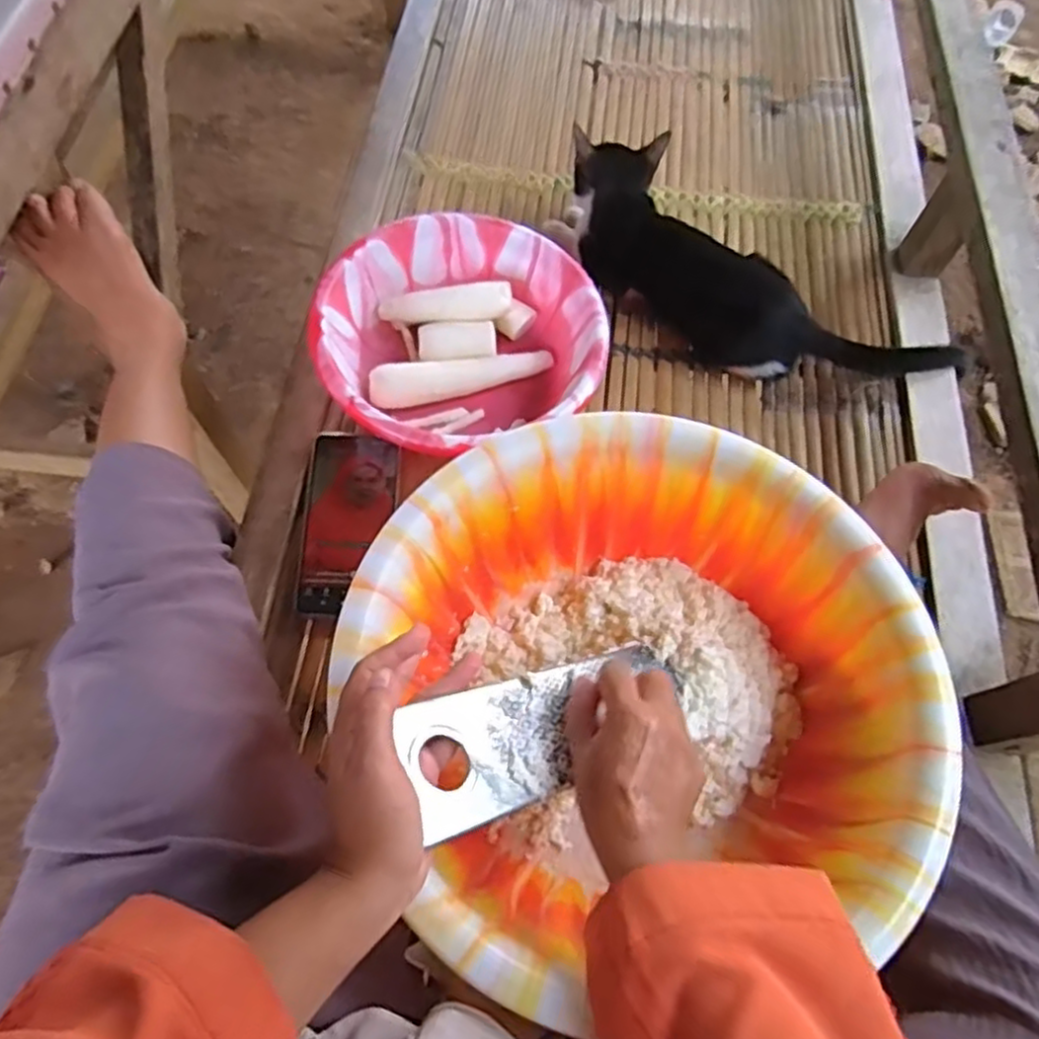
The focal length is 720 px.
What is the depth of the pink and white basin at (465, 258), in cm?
67.7
